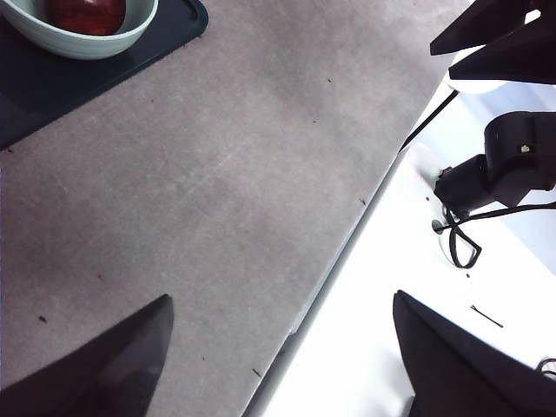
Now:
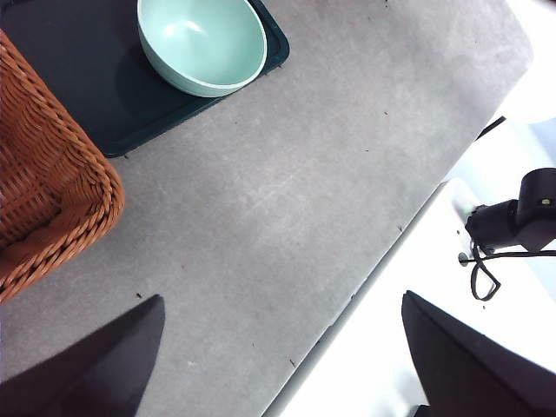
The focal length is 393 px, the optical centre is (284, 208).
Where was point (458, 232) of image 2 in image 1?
[427, 198]
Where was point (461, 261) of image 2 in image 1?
[436, 229]
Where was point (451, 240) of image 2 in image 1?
[421, 208]
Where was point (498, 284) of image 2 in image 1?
[478, 249]
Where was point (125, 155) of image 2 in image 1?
[9, 148]
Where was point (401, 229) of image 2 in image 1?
[365, 203]
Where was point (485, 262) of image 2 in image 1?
[461, 227]
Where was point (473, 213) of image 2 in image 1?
[440, 176]
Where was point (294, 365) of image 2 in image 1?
[260, 375]
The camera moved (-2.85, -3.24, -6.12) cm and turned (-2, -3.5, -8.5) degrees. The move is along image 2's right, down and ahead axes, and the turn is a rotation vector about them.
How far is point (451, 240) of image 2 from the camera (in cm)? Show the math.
In image 1: (421, 208)
Lens distortion: small
With the camera's turn undone = (421, 208) rotated by (2, 3.5, 8.5) degrees = (448, 217)
Parallax in y = 217 − 240 = -23 px
Pixels from centre = 217 − 208 = 9 px
Depth = (focal length × move down − pixels from centre × move ahead) ÷ parallax = (393 × (-3.24) − 9 × (-6.12)) ÷ (-23) = (-1273.32 − (-55.08)) ÷ (-23) = -1218.24 ÷ (-23) = 53.0 cm
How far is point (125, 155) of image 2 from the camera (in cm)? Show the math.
In image 1: (9, 148)
Lens distortion: small
With the camera's turn undone = (9, 148) rotated by (2, 3.5, 8.5) degrees = (54, 99)
Parallax in x = 54 − 125 = -71 px
Pixels from centre = 54 − 284 = -230 px
Depth = (focal length × move right − pixels from centre × move ahead) ÷ parallax = (393 × (-2.85) − (-230) × (-6.12)) ÷ (-71) = (-1120.05 − 1407.6) ÷ (-71) = -2527.65 ÷ (-71) = 35.6 cm
